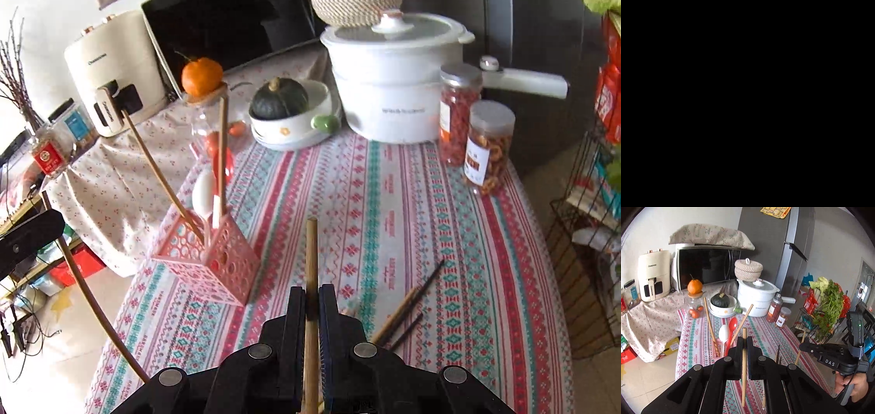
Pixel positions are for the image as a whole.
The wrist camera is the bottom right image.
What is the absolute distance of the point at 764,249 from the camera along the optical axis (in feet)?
2.249

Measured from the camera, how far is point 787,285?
0.809 meters

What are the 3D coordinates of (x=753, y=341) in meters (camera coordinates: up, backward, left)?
(-0.126, -0.446, -0.042)

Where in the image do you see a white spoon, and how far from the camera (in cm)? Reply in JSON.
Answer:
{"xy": [723, 333], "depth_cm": 29.9}

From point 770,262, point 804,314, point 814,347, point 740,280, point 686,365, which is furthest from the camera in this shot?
point 770,262

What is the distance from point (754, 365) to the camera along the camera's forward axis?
74mm

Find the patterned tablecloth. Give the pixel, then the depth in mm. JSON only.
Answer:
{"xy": [771, 334], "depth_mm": 498}

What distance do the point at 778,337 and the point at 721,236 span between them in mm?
685

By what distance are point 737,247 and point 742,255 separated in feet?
0.985

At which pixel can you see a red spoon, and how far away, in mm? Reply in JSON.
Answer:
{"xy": [733, 324], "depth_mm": 311}

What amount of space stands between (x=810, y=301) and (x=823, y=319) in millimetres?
220

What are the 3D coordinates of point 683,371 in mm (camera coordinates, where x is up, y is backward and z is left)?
(-203, -256, 223)

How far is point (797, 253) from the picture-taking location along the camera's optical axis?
2.160ft

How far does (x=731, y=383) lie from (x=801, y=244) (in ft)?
3.667

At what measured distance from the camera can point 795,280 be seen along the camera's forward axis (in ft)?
3.126

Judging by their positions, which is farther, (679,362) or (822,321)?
(822,321)

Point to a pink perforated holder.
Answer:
[716, 353]

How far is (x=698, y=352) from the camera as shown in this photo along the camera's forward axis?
339 millimetres

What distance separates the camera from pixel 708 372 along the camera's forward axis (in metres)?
0.066

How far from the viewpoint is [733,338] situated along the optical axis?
296 millimetres

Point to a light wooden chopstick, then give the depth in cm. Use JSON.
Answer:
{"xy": [744, 382], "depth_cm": 11.3}

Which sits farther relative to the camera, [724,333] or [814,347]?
[724,333]
